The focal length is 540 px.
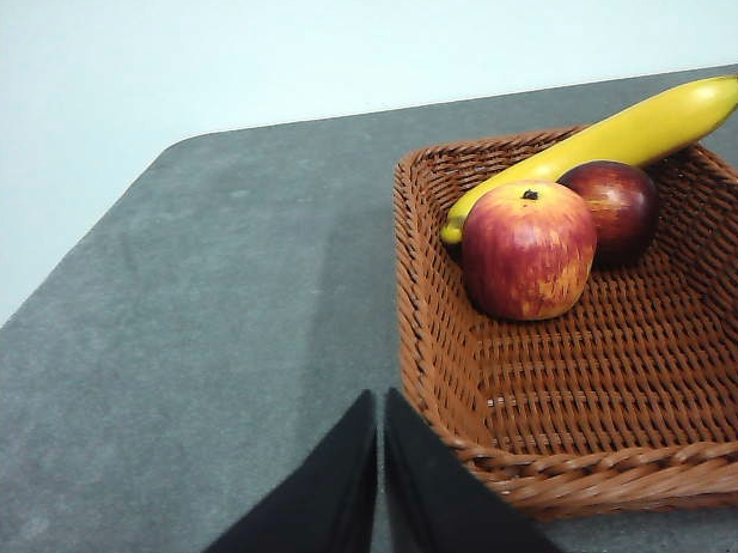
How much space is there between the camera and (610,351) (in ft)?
0.905

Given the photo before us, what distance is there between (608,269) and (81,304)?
362 mm

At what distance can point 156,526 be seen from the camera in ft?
0.781

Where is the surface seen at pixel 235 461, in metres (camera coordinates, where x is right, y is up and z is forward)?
(-0.064, -0.088, 0.261)

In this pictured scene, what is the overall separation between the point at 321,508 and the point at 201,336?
28.8 centimetres

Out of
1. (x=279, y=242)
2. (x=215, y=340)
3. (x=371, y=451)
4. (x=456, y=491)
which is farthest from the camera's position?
(x=279, y=242)

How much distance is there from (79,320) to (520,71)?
0.550 metres

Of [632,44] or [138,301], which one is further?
[632,44]

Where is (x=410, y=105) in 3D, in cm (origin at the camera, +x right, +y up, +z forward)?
(5.2, 21.3, 67.8)

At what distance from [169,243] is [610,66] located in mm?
551

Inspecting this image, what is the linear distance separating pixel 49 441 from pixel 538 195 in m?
0.286

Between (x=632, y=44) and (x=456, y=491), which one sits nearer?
(x=456, y=491)

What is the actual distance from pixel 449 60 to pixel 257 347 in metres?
0.470

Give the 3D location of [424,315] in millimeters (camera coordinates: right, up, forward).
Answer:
(24, -17, 234)

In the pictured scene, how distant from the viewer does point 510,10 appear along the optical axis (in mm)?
621

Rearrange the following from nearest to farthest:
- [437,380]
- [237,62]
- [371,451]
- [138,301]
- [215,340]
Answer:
[371,451]
[437,380]
[215,340]
[138,301]
[237,62]

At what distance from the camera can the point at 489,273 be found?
11.02 inches

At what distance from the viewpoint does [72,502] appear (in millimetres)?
255

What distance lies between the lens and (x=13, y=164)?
726mm

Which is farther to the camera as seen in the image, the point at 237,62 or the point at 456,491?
the point at 237,62

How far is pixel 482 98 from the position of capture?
0.682m

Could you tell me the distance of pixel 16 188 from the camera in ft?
2.437

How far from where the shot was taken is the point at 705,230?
31.0 centimetres
